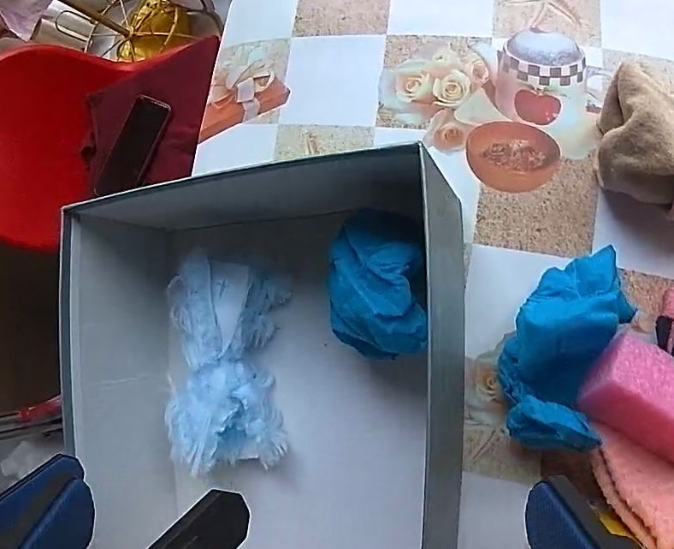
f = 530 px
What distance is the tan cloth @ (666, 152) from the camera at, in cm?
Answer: ~19.8 centimeters.
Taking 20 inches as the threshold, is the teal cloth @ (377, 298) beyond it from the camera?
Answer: No.
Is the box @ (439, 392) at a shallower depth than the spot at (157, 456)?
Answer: Yes.
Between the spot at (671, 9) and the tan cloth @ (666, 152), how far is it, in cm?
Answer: ~12.5 centimeters.
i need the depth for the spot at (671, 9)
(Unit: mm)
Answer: ~239 millimeters.
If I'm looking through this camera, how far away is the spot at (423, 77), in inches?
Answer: ~11.8 inches.
